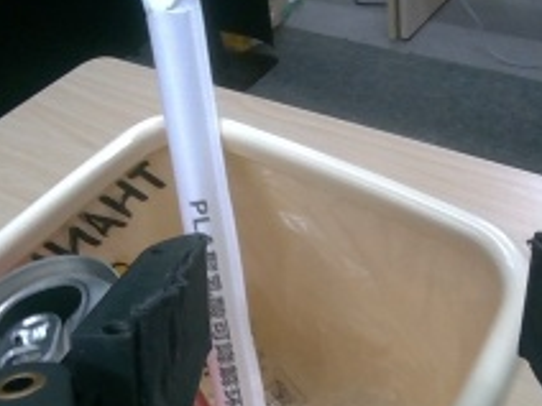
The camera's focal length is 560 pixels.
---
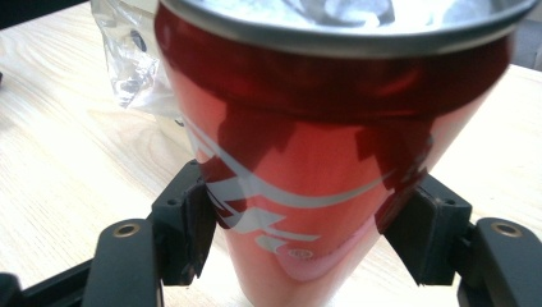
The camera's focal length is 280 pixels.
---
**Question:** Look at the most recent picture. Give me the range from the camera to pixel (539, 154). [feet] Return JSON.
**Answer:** {"estimate_ft": 0.8}

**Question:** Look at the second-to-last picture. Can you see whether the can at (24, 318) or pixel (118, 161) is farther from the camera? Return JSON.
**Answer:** {"estimate": "pixel (118, 161)"}

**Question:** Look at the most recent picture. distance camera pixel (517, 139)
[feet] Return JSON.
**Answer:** {"estimate_ft": 0.8}

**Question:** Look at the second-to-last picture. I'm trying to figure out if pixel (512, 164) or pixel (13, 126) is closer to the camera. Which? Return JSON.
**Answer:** {"estimate": "pixel (13, 126)"}

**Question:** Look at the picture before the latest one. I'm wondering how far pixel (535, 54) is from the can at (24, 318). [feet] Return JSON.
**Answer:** {"estimate_ft": 5.2}

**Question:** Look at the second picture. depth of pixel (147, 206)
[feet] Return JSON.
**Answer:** {"estimate_ft": 0.7}

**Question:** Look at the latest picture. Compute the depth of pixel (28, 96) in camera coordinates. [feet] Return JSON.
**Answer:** {"estimate_ft": 1.0}

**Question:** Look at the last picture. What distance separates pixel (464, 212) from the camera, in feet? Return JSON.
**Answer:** {"estimate_ft": 0.2}

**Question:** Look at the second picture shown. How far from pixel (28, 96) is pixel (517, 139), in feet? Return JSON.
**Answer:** {"estimate_ft": 1.6}

